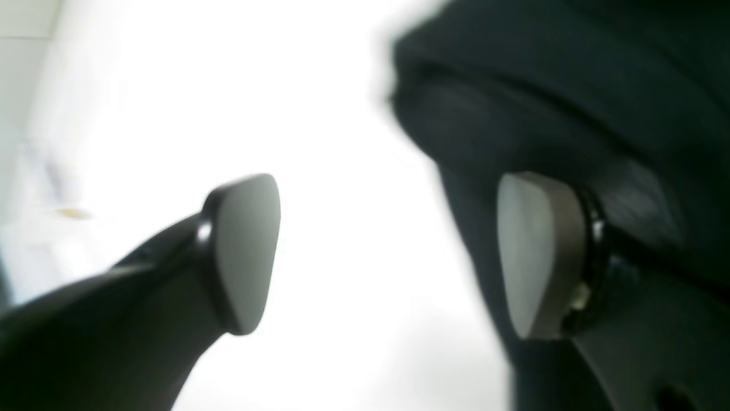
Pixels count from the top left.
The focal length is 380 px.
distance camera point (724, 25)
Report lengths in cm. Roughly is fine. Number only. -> 10
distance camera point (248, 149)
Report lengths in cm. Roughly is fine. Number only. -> 26
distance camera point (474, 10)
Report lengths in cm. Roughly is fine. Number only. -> 14
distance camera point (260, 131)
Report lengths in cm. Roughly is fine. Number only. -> 24
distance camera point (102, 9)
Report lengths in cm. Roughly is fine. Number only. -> 34
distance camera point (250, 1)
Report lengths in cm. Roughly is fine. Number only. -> 21
